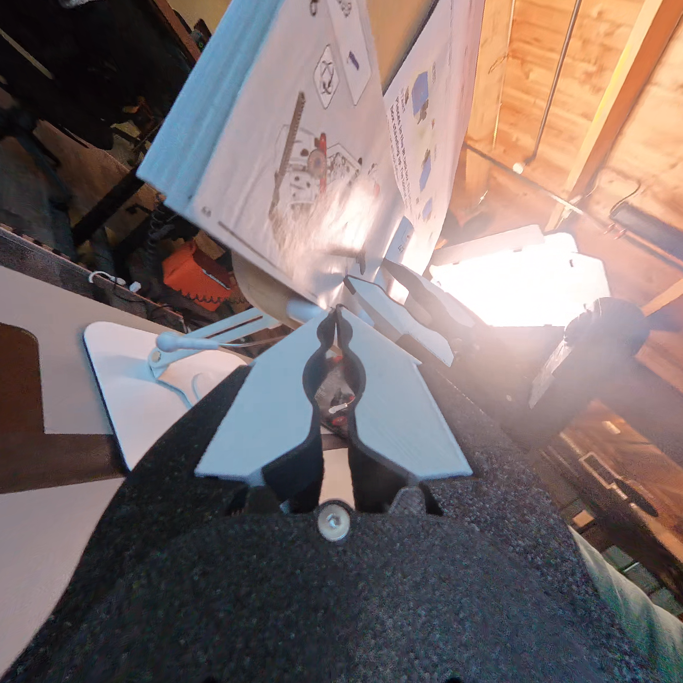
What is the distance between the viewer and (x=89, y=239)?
1.573 meters

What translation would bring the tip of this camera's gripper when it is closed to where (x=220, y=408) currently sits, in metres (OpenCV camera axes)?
(-0.034, 0.033, -0.072)

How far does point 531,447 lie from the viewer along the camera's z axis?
212mm

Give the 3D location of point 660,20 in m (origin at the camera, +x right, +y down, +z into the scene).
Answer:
(1.800, -1.810, 1.617)

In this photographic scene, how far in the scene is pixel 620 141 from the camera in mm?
2347

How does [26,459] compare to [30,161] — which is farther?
[30,161]

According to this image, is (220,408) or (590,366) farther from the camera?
(590,366)

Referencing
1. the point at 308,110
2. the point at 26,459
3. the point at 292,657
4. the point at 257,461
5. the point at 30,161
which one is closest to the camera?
the point at 292,657

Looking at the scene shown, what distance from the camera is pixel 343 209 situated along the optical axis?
0.178 metres

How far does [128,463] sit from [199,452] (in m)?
0.175

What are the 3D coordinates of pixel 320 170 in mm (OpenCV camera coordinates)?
(-11, -86, 145)

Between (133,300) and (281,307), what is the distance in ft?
5.579

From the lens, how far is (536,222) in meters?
3.677

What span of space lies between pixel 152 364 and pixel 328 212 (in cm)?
21.0

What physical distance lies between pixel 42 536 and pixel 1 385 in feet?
0.299

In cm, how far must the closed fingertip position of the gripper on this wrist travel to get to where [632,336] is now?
15.8

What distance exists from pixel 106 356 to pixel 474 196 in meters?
4.878

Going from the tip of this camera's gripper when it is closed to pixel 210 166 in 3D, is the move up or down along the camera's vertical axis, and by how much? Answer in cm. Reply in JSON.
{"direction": "up", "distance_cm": 4.4}

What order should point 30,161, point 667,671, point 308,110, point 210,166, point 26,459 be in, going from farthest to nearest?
point 30,161 → point 667,671 → point 26,459 → point 308,110 → point 210,166

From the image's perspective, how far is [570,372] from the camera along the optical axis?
178 millimetres

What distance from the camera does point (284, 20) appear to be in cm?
10.0

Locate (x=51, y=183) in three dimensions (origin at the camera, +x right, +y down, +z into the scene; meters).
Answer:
(-1.646, -0.896, 1.628)

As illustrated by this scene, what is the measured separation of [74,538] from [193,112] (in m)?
0.206

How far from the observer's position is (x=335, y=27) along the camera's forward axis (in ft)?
0.392

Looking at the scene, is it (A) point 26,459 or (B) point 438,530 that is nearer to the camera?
(B) point 438,530

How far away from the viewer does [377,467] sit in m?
0.069

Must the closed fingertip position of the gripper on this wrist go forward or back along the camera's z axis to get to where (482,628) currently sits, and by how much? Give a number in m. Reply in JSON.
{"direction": "back", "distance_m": 0.112}
